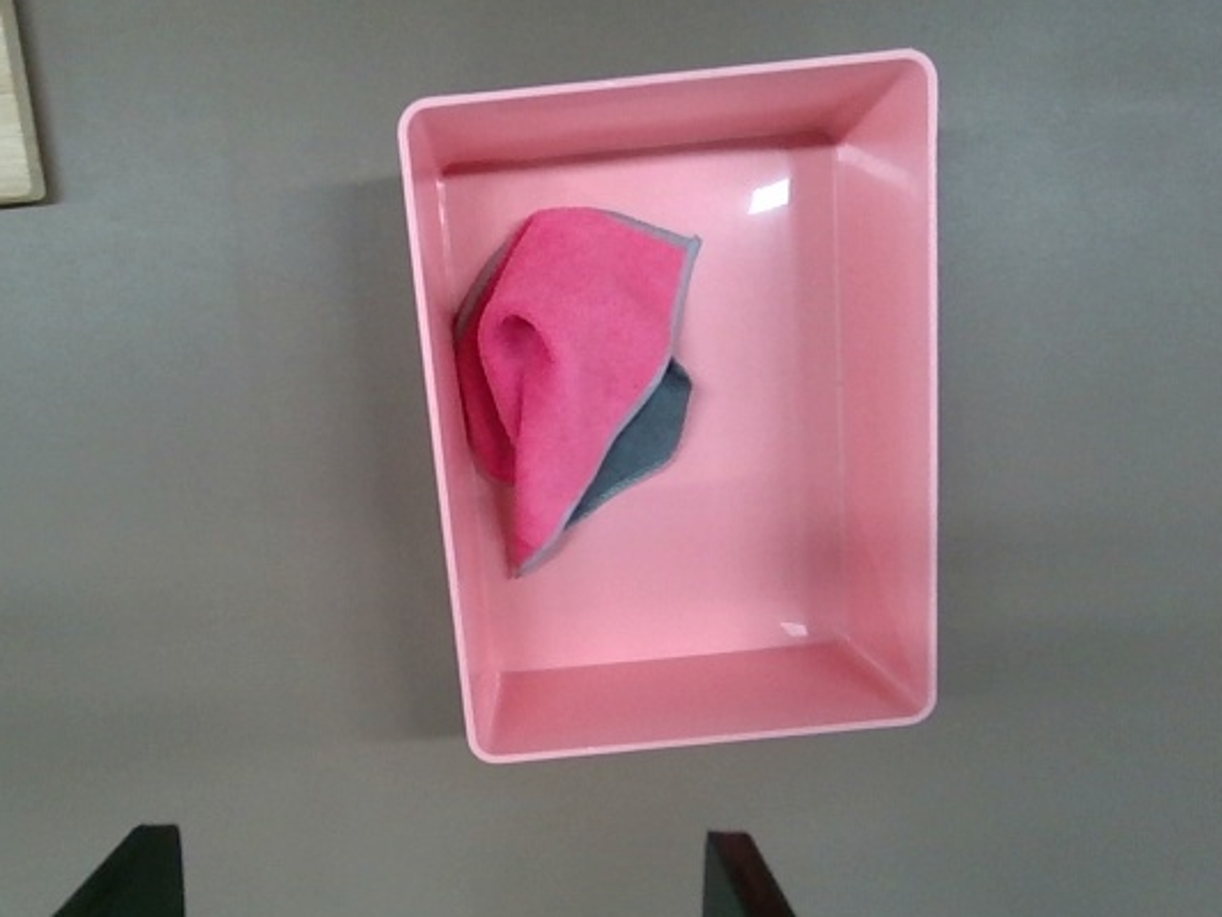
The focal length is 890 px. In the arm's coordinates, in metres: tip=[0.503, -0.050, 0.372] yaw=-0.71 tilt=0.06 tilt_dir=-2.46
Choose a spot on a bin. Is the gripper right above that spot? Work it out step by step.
Bin: at (874, 387)
Spot straight below the gripper: (493, 515)
Gap right in the image ≈ 0.208 m
Gap up in the image ≈ 0.076 m
Image right, in the arm's axes = (cos(yaw), sin(yaw)) = (cos(-0.71), sin(-0.71)) = (0.758, -0.652)
Image up, in the arm's axes = (-sin(yaw), cos(yaw)) = (0.652, 0.758)
Move = gap right · image right + gap up · image up = 0.208 · (0.758, -0.652) + 0.076 · (0.652, 0.758) = (0.207, -0.078) m
Target = tip + move = (0.503, -0.050) + (0.207, -0.078) = (0.710, -0.128) m
Distance to move = √(0.207² + (-0.078)²) = 0.221 m
Lined up (within 0.02 m)? 0.221 ≥ 0.02, so no
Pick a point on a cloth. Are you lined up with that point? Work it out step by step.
Cloth: at (575, 375)
Spot straight below the gripper: (493, 515)
Gap right in the image ≈ 0.045 m
Gap up in the image ≈ 0.083 m
Image right, in the arm's axes = (cos(yaw), sin(yaw)) = (cos(-0.71), sin(-0.71)) = (0.758, -0.652)
Image up, in the arm's axes = (-sin(yaw), cos(yaw)) = (0.652, 0.758)
Move = gap right · image right + gap up · image up = 0.045 · (0.758, -0.652) + 0.083 · (0.652, 0.758) = (0.088, 0.034) m
Target = tip + move = (0.503, -0.050) + (0.088, 0.034) = (0.591, -0.016) m
Distance to move = √(0.088² + 0.034²) = 0.094 m
Lined up (within 0.02 m)? 0.094 ≥ 0.02, so no
